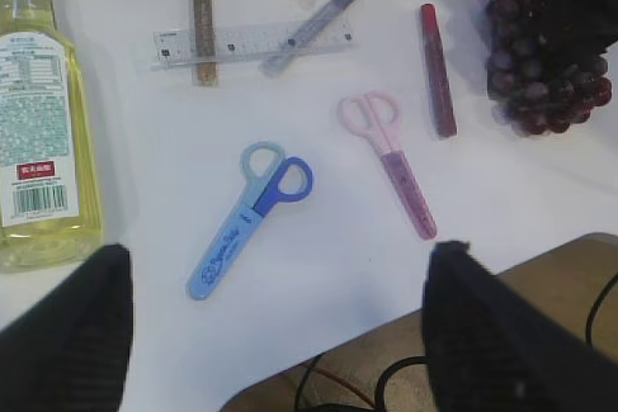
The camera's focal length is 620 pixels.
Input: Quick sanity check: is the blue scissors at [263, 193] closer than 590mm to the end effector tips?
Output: yes
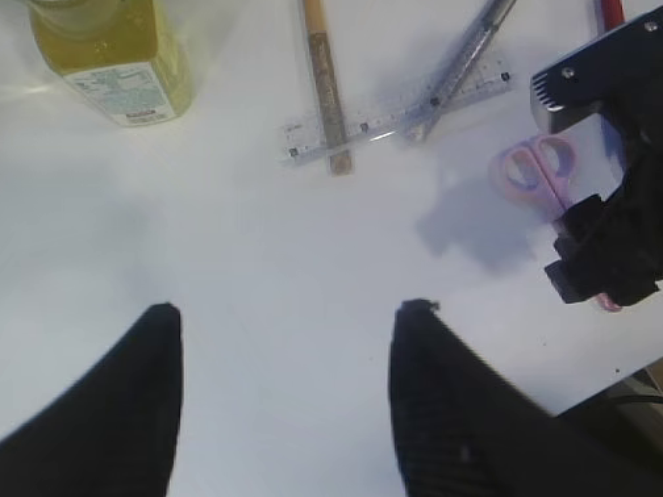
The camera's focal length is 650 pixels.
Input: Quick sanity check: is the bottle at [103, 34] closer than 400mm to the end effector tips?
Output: yes
